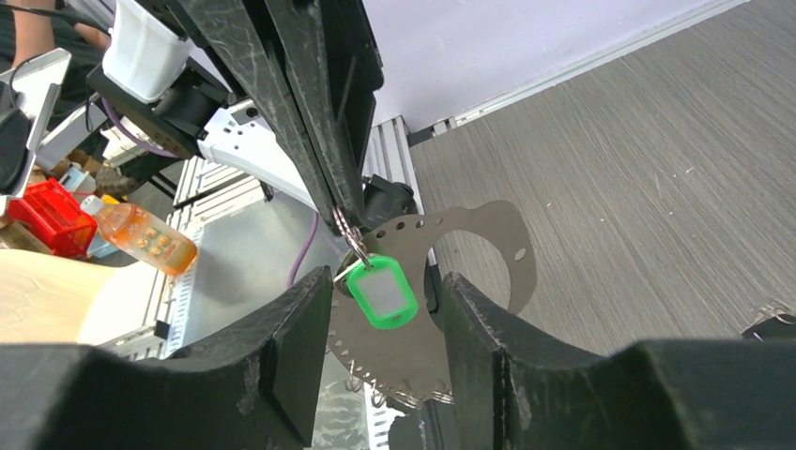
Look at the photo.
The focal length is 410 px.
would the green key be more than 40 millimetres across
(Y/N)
N
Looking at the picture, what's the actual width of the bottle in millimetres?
The bottle: about 76 millimetres.
